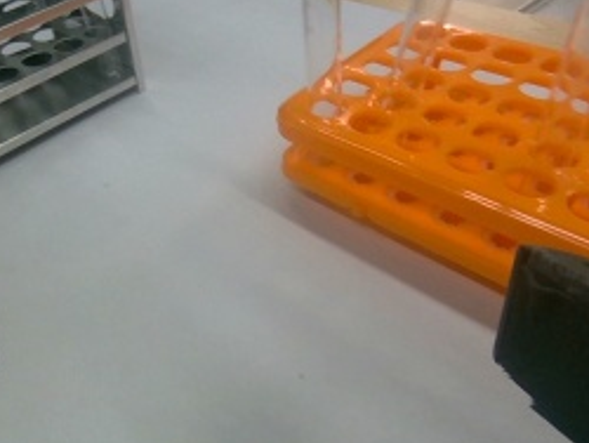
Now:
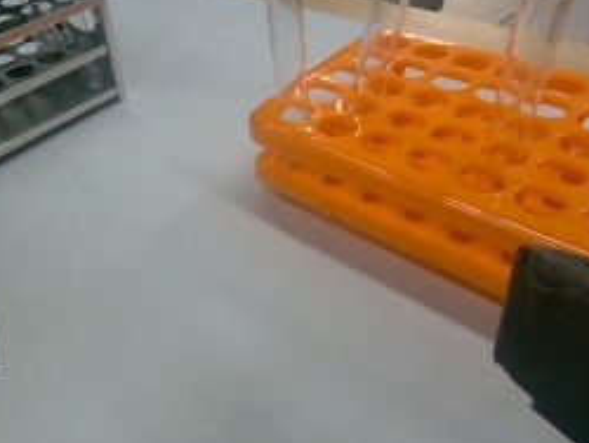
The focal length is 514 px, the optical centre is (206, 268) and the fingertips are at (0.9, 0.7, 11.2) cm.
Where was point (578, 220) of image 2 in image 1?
out of view
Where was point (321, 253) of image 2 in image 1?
[350, 255]
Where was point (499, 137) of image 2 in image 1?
[548, 136]
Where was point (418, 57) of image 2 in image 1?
[456, 49]
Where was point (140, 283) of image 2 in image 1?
[160, 285]
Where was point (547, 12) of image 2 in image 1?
out of view
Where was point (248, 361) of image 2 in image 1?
[272, 369]
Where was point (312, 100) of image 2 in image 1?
[344, 93]
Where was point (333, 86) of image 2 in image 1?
[366, 78]
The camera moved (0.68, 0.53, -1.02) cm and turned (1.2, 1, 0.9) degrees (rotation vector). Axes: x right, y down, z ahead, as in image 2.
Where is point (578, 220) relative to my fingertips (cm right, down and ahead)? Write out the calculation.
Same point in image 1: out of view, so can't triangulate
Depth by eye ≈ 18.1 cm
Right of the camera = (x - centre x) × depth / focal length = (578 - 206) × 18.1 / 514 = 13.1 cm
Down from the camera = (y - centre y) × depth / focal length = (220 - 268) × 18.1 / 514 = -1.7 cm
Offset = (right, down, depth) - fingertips = (13.1, -1.7, 18.1) - (0.9, 0.7, 11.2) = (12.2, -2.4, 6.9) cm
Is that point where the fingertips would close? no
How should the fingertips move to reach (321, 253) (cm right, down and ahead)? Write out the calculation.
Same point in image 1: (350, 255)
Lens distortion: small
Without the rotation = (350, 255) rotated by (-1.2, -1, -0.9) degrees = (340, 264)
Shift in x = 340 - 321 = 19 px
Pixels from centre = 340 - 206 = 134 px
Depth = (focal length × move right - pixels from centre × move ahead) / shift = (514 × 0.68 - 134 × (-1.02)) / 19 = (349.52 - (-136.68)) / 19 = 486.2 / 19 = 25.6 cm
Right of the camera = (x - centre x) × depth / focal length = (321 - 206) × 25.6 / 514 = 5.7 cm
Down from the camera = (y - centre y) × depth / focal length = (253 - 268) × 25.6 / 514 = -0.7 cm
Offset = (right, down, depth) - fingertips = (5.7, -0.7, 25.6) - (0.9, 0.7, 11.2) = (4.8, -1.4, 14.4) cm
Is that point where the fingertips would close? no
